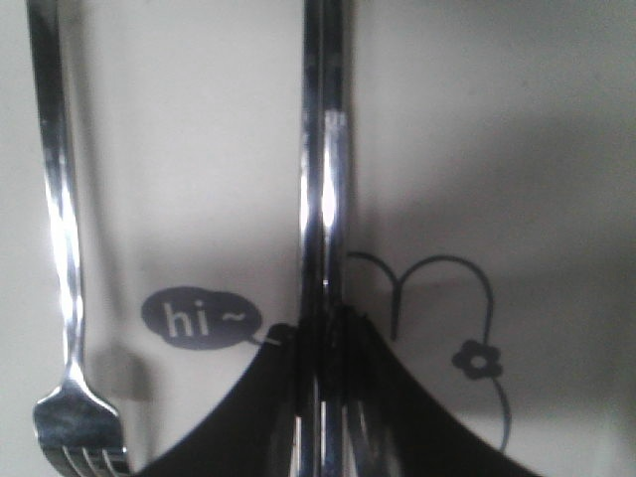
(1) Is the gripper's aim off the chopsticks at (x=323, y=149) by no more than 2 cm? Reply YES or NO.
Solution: NO
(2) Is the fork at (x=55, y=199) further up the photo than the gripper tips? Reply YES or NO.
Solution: YES
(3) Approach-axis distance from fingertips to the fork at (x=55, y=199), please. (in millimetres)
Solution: 17 mm
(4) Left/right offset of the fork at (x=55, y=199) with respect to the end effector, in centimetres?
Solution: 7 cm left
